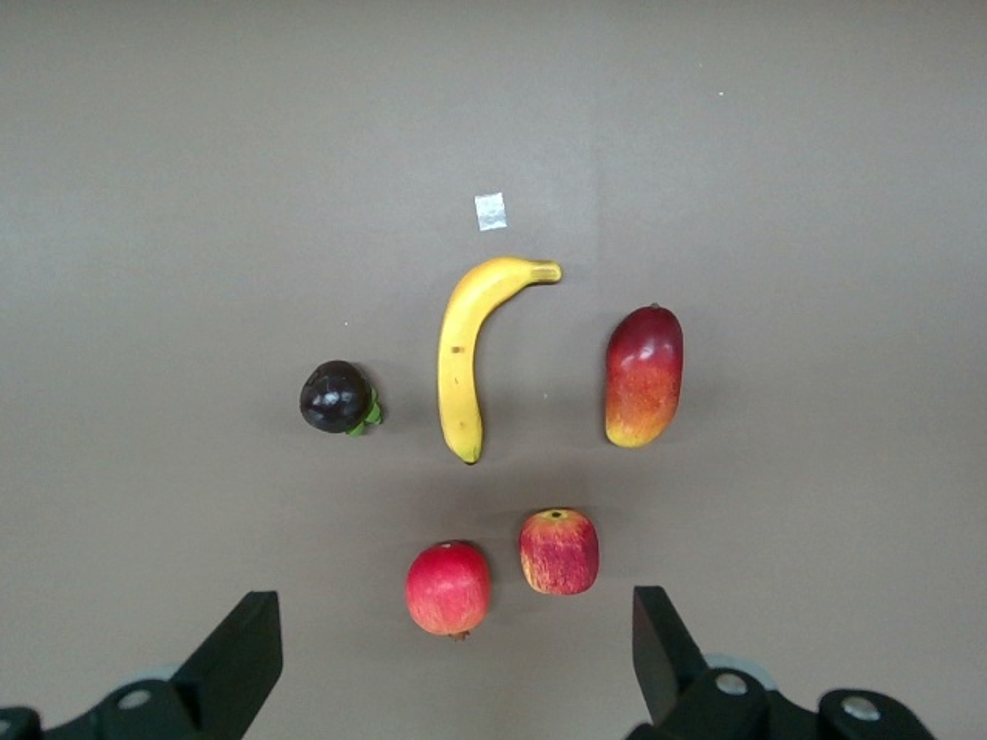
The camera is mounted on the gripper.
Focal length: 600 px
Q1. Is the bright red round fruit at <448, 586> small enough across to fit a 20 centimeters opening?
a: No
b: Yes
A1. b

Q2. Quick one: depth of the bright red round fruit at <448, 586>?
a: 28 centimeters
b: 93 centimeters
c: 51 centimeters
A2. c

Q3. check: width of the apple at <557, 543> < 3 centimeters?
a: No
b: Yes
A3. a

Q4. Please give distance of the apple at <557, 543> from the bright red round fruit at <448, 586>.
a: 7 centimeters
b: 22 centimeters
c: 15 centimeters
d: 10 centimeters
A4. d

